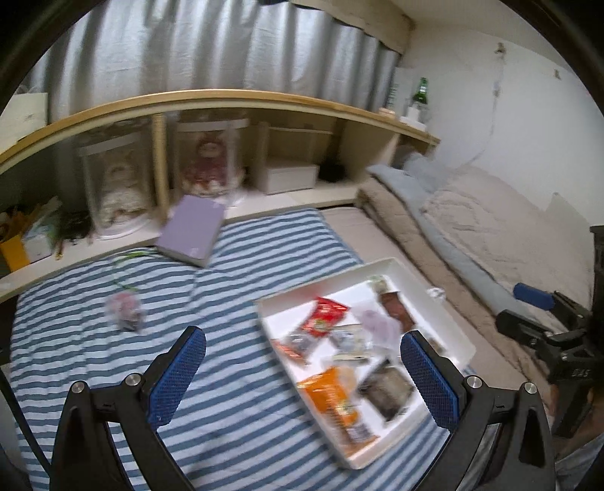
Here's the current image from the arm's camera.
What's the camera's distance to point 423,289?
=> approximately 42.1 centimetres
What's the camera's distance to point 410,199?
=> approximately 56.0 centimetres
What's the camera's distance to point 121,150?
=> approximately 32.0 centimetres
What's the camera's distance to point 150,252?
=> approximately 36.4 centimetres
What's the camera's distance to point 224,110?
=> approximately 39.7 centimetres
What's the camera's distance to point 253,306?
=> approximately 36.0 centimetres
